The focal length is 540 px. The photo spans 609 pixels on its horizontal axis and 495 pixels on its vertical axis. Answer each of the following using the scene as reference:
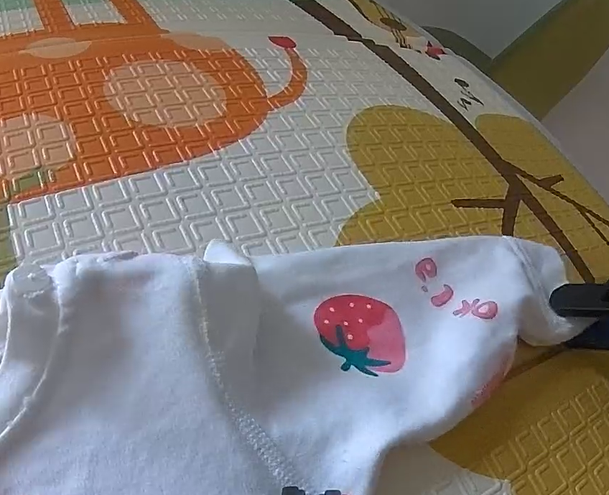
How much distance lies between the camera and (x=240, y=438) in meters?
0.16

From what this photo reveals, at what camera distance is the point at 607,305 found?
0.22 m

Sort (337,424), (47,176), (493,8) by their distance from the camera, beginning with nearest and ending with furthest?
1. (337,424)
2. (47,176)
3. (493,8)

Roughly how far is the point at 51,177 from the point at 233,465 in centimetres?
15.5

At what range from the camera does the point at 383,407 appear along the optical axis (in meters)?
0.19

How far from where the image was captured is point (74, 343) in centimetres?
16.1

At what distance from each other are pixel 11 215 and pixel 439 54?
41.6 cm

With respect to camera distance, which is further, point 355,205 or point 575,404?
point 355,205

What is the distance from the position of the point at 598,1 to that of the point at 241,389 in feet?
4.13

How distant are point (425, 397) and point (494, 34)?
160.3cm

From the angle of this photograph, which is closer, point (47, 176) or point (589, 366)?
point (47, 176)

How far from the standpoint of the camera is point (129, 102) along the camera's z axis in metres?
0.28

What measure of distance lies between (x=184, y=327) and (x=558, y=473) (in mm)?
167

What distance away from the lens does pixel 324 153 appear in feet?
0.97

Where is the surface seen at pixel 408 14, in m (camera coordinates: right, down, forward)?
(0.341, -0.810, 1.687)

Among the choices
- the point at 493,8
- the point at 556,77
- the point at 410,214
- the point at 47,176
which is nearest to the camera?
the point at 47,176

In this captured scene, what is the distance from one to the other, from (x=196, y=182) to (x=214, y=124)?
5.1 cm

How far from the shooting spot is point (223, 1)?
17.66 inches

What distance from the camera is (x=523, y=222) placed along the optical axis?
1.050 ft

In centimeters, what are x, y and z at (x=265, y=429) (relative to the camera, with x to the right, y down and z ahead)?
(-1.3, 6.0, 16.9)

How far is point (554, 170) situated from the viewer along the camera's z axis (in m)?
0.39

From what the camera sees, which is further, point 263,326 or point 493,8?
point 493,8

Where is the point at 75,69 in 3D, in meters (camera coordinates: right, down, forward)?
(-0.135, -0.114, 0.292)
